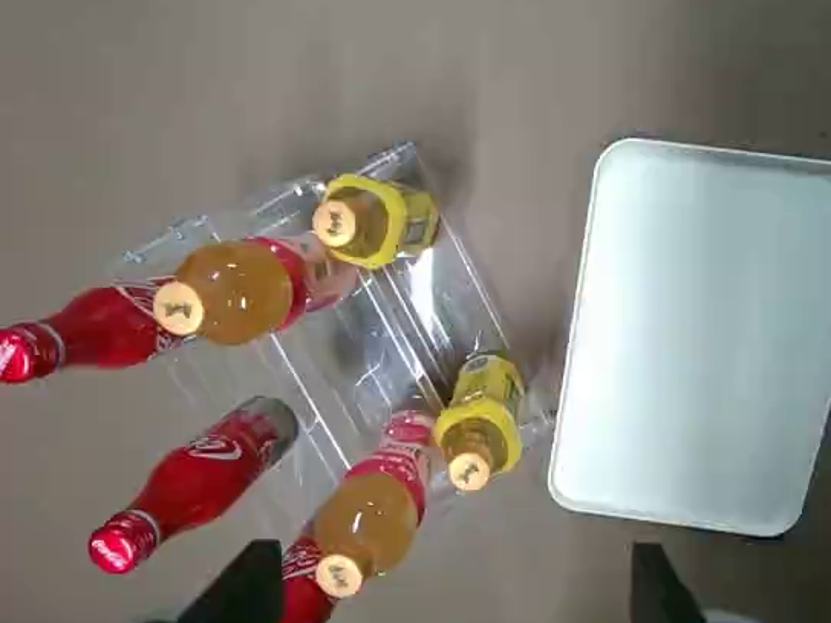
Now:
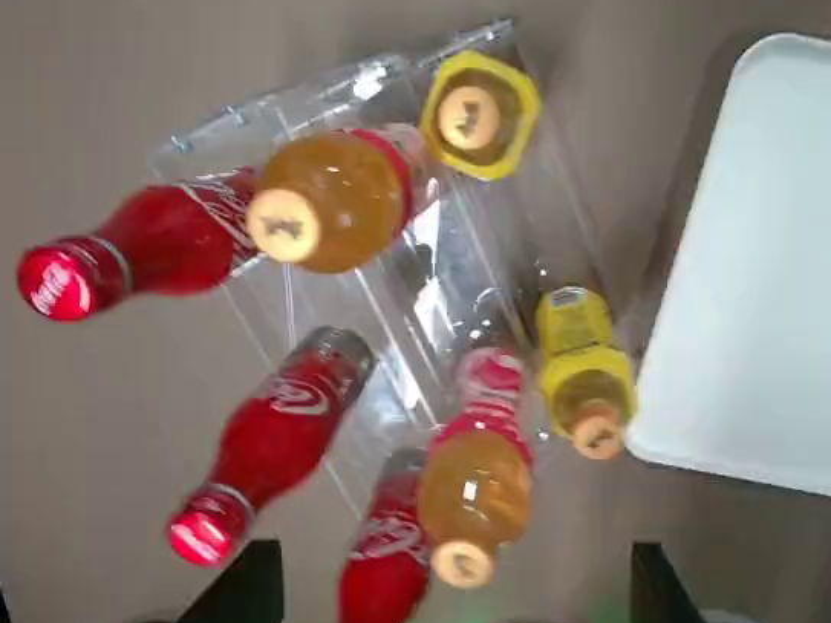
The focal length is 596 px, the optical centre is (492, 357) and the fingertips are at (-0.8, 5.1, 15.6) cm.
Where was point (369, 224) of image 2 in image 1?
[259, 305]
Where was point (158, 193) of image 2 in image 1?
[97, 293]
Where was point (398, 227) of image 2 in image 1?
[291, 308]
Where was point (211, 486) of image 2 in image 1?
[131, 511]
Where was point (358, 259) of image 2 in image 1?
[252, 333]
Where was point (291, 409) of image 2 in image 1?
[205, 455]
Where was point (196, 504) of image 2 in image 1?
[114, 523]
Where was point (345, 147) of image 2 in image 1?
[241, 250]
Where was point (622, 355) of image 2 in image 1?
[501, 405]
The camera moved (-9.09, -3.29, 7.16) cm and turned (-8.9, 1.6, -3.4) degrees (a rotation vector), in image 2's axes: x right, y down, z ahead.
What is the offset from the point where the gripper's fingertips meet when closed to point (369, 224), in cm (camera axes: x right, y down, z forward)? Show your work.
Same point in image 1: (259, 305)
Lens distortion: small
Without the rotation = (259, 305) rotated by (8.9, -1.6, 3.4) degrees = (239, 194)
Shift in x = 239 − 369 = -130 px
Pixels from centre = 239 − 492 = -253 px
Depth = (focal length × move right − pixels from centre × move ahead) / shift = (596 × (-9.09) − (-253) × 7.16) / (-130) = (-5417.64 − (-1811.48)) / (-130) = -3606.16 / (-130) = 27.7 cm
Right of the camera = (x − centre x) × depth / focal length = (369 − 492) × 27.7 / 596 = -5.7 cm
Down from the camera = (y − centre y) × depth / focal length = (224 − 357) × 27.7 / 596 = -6.2 cm
Offset = (right, down, depth) − fingertips = (-5.7, -6.2, 27.7) − (-0.8, 5.1, 15.6) = (-4.9, -11.3, 12.1) cm
Is that point where the fingertips would close? no
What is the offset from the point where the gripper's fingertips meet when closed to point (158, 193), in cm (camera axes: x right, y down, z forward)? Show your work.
Same point in image 1: (97, 293)
Lens distortion: small
Without the rotation = (97, 293) rotated by (8.9, -1.6, 3.4) degrees = (66, 169)
Shift in x = 66 − 158 = -92 px
Pixels from centre = 66 − 492 = -426 px
Depth = (focal length × move right − pixels from centre × move ahead) / shift = (596 × (-9.09) − (-426) × 7.16) / (-92) = (-5417.64 − (-3050.16)) / (-92) = -2367.48 / (-92) = 25.7 cm
Right of the camera ≈ -14.5 cm
Down from the camera ≈ -7.2 cm
Offset = (right, down, depth) − fingertips = (-14.5, -7.2, 25.7) − (-0.8, 5.1, 15.6) = (-13.7, -12.3, 10.1) cm
Is that point where the fingertips would close? no
